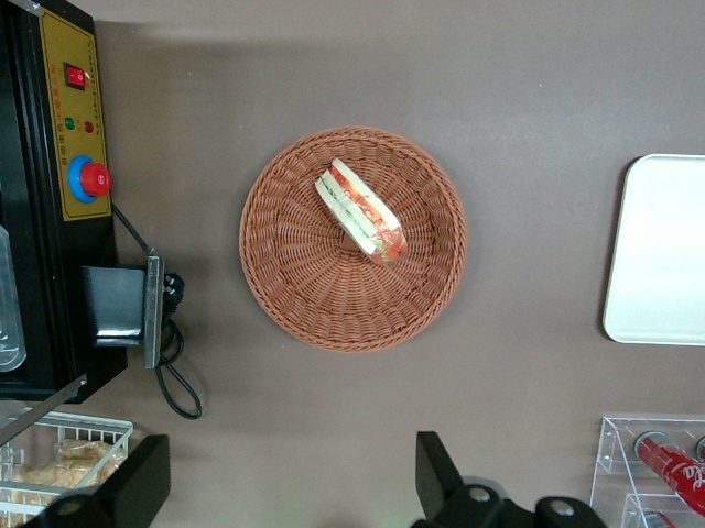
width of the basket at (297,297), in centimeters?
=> 29.3 cm
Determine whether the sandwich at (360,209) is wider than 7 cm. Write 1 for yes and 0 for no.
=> 0
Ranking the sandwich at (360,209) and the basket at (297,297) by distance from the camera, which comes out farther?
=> The more distant is the basket.
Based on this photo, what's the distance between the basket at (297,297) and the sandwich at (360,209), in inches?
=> About 6.9 in, straight-line.
